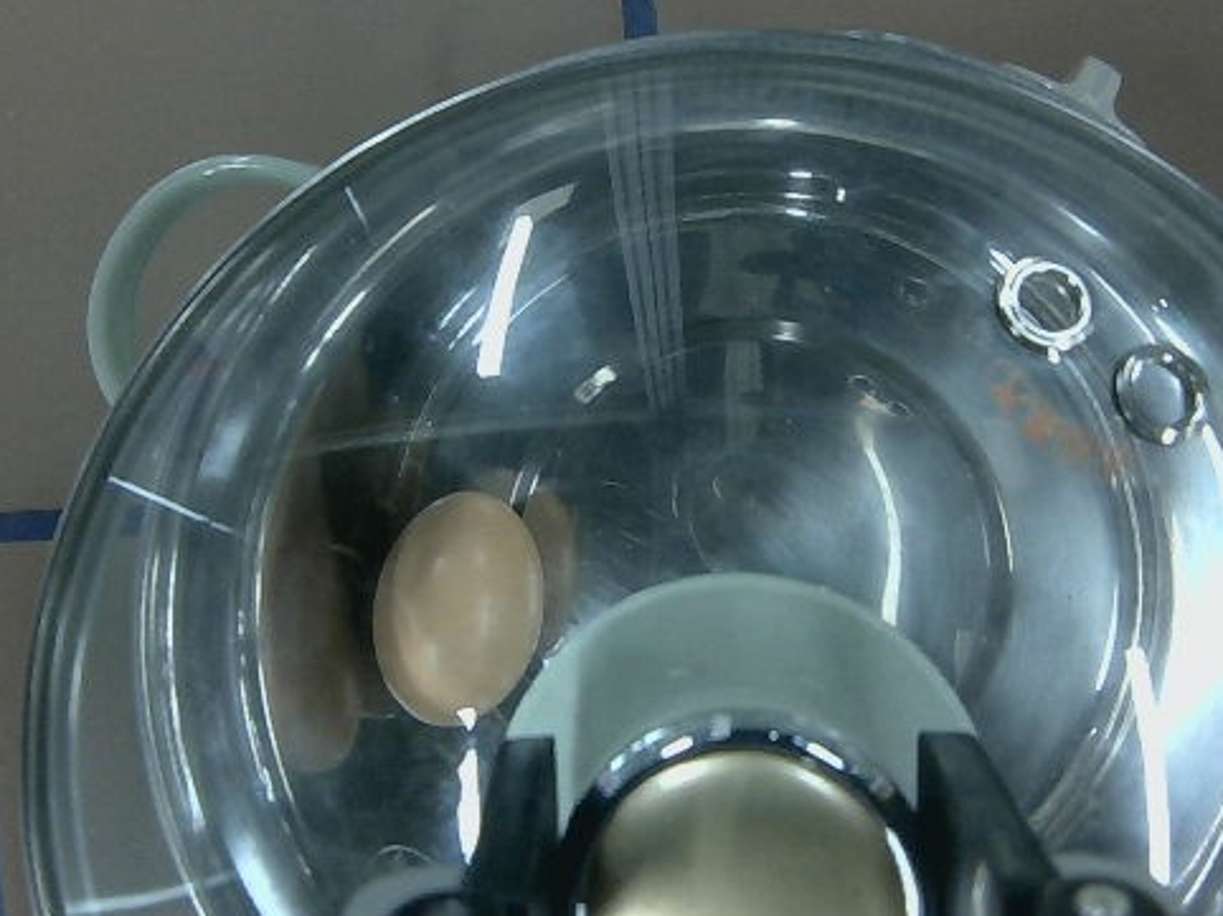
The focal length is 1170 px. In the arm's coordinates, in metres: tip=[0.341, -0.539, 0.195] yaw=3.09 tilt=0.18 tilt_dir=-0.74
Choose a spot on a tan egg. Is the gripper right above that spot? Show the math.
Tan egg: pixel (457, 602)
Where the gripper would land: (736, 808)
Gap right in the picture ~ -0.075 m
Gap up in the picture ~ 0.008 m
Picture right, in the arm's axes = (cos(yaw), sin(yaw)) = (cos(3.09), sin(3.09)) = (-0.999, 0.052)
Picture up, in the arm's axes = (-sin(yaw), cos(yaw)) = (-0.052, -0.999)
Move = gap right * picture right + gap up * picture up = -0.075 * (-0.999, 0.052) + 0.008 * (-0.052, -0.999) = (0.075, -0.012) m
New position = tip + move = (0.341, -0.539) + (0.075, -0.012) = (0.416, -0.551) m
Length of the move = sqrt(0.075**2 + (-0.012)**2) = 0.076 m
Lined up (within 0.02 m)? 0.076 >= 0.02, so no
